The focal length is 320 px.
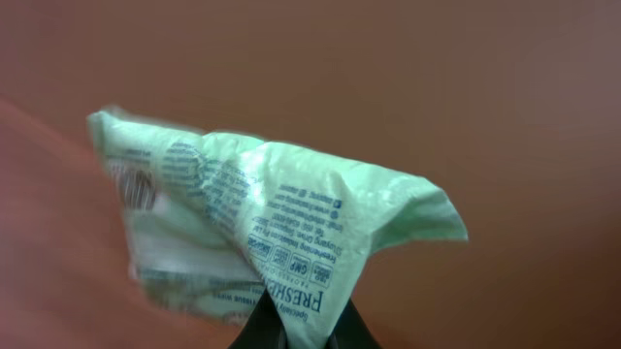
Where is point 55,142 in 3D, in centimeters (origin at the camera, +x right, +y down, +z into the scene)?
(-37.0, -4.5, 45.8)

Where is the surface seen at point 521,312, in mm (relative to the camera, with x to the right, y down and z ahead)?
(319, 207, 464)

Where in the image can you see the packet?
[262,223]

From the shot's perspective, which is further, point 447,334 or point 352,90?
point 447,334

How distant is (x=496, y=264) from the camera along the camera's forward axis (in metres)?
0.444

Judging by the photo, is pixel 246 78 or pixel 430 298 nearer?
pixel 246 78

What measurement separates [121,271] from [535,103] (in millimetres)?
509

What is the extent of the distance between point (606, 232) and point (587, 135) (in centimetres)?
13.8

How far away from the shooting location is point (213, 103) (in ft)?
1.411

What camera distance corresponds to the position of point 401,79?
382 mm

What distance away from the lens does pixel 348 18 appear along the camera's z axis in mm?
369

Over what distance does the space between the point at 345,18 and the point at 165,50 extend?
0.788ft

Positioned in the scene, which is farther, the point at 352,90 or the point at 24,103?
the point at 24,103

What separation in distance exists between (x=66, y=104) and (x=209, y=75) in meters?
0.233

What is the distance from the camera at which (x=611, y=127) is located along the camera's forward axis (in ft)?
1.187

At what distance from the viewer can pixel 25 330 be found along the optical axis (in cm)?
25.5

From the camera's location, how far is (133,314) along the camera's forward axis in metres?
0.311

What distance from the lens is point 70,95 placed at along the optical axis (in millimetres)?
457
